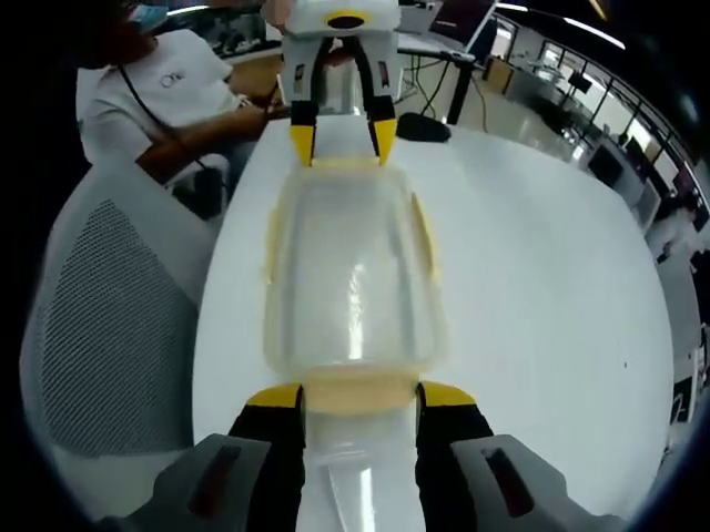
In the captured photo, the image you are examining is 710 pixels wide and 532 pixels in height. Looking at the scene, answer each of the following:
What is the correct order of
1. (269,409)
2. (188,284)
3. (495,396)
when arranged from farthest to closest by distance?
(188,284) > (495,396) > (269,409)

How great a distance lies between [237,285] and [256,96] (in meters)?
0.729

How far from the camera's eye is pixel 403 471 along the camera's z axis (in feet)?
0.463

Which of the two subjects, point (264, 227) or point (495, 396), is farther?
point (264, 227)

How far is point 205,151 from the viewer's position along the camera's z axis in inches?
17.39

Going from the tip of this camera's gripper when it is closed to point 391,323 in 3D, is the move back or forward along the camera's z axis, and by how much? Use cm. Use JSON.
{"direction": "forward", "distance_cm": 6.8}

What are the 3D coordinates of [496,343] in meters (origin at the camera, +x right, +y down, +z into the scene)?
(0.134, 0.068, 0.194)

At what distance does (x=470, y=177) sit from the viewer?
30.0 cm

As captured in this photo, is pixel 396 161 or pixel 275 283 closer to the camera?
pixel 275 283

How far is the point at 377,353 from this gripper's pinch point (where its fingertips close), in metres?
0.043

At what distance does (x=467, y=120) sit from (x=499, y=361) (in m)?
2.731

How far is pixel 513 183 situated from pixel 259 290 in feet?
1.313

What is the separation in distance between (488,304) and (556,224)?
0.230 meters

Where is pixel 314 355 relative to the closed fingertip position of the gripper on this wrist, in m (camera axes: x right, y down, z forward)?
(-0.045, 0.007, 0.040)

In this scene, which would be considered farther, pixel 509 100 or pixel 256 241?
pixel 509 100

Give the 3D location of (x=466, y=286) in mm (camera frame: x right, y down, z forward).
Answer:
(108, 13, 220)

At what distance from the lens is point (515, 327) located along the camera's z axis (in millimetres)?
201

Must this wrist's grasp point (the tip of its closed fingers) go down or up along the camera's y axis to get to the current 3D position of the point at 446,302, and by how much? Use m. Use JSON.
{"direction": "up", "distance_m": 0.028}

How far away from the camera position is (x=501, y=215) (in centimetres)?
27.0

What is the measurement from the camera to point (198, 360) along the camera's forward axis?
172 millimetres

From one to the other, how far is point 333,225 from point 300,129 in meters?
0.104

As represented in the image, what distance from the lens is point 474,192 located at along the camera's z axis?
0.285m

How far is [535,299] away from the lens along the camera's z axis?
8.50 inches

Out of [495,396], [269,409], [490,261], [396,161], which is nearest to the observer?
[269,409]

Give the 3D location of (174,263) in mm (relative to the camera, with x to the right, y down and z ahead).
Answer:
(-190, -10, 187)

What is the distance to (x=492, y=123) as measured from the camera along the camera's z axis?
6.739 feet

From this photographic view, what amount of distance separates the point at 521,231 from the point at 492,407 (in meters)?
0.227
